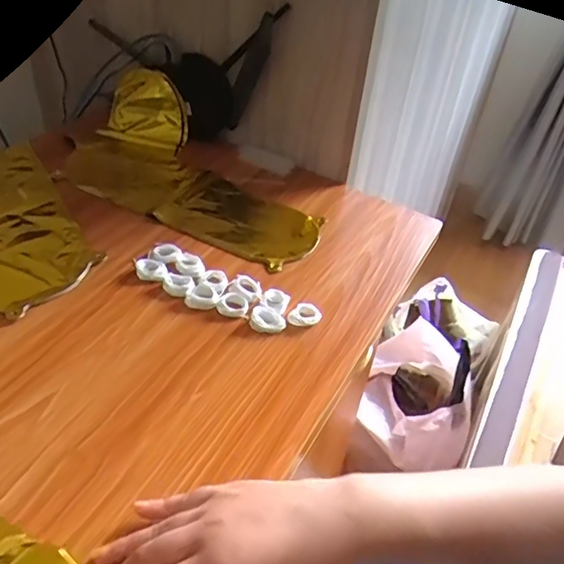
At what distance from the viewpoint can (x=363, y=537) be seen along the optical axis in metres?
0.335

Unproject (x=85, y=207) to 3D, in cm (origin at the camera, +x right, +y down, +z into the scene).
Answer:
(-23.2, -8.8, 63.7)

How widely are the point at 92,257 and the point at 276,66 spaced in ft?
1.144

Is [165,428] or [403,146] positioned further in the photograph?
[403,146]

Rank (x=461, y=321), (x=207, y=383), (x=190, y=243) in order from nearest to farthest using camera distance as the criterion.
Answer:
(x=207, y=383), (x=190, y=243), (x=461, y=321)

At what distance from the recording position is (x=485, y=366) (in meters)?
1.367

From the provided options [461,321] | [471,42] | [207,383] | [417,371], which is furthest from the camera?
[461,321]

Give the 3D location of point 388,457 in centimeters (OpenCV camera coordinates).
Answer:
(21.6, 35.8, 109.7)

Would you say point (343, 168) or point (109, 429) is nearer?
point (109, 429)

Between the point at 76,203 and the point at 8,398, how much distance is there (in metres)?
0.276

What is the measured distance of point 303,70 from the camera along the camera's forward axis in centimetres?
69.3

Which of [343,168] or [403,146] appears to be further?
[403,146]

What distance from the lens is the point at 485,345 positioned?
134.8 centimetres

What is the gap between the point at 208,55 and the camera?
0.723 metres

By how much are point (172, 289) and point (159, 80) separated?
14.46 inches

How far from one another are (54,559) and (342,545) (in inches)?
7.36

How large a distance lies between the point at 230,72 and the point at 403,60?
0.839ft

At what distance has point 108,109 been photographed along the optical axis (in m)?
0.808

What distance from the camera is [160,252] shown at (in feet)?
1.918

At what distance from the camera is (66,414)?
43.1cm

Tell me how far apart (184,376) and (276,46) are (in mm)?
448

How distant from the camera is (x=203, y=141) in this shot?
782 millimetres

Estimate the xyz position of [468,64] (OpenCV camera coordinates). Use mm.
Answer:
(405, -472, 1172)
